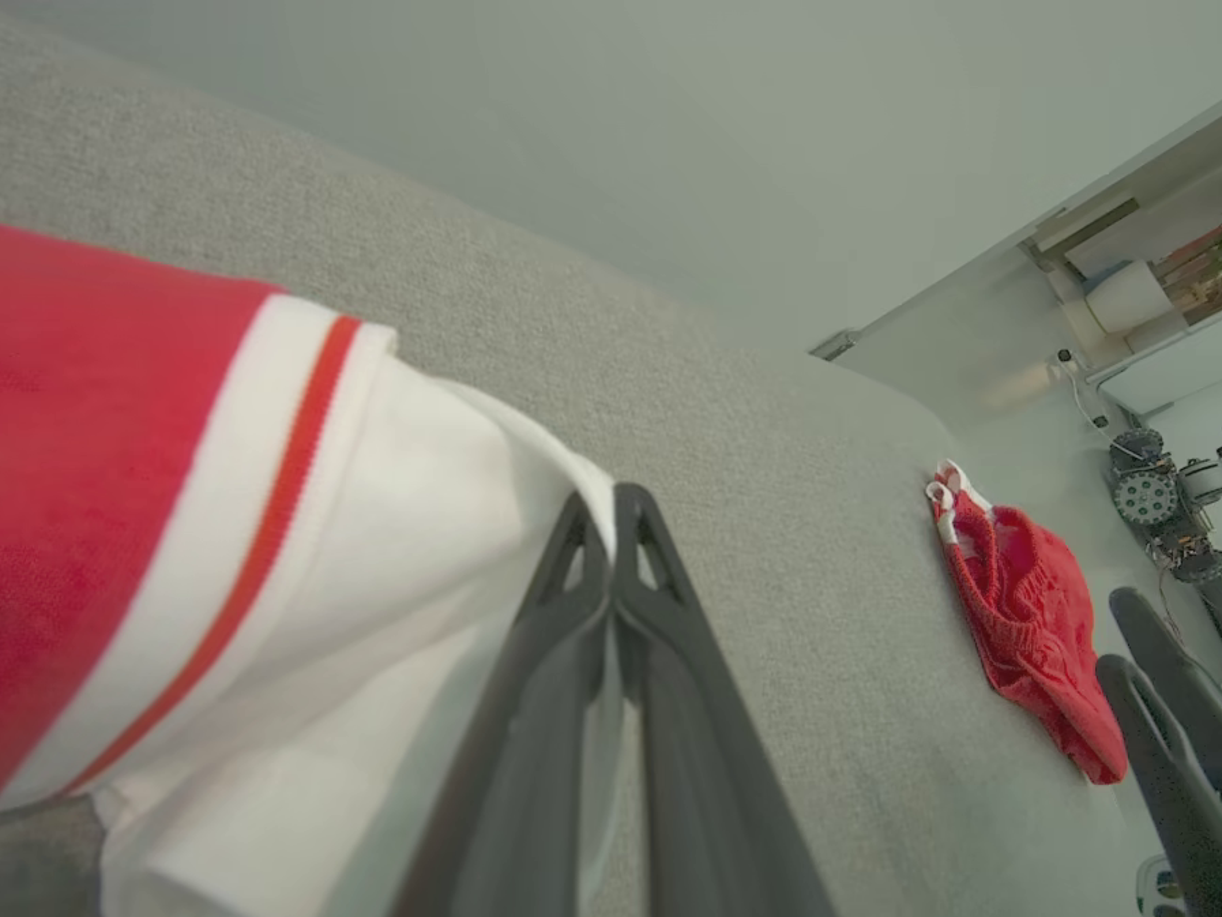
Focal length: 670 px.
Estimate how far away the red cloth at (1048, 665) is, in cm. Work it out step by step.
Physical size ≈ 16.8 cm
Edges: (993, 507), (1088, 777)
Apparent size = sqrt((1088 - 993)^2 + (777 - 507)^2) = 286 px
Depth = focal length * physical size / apparent size = 670 * 16.8 / 286 = 39.4 cm
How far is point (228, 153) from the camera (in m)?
0.199
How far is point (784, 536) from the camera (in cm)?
29.2
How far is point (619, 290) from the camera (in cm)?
30.5
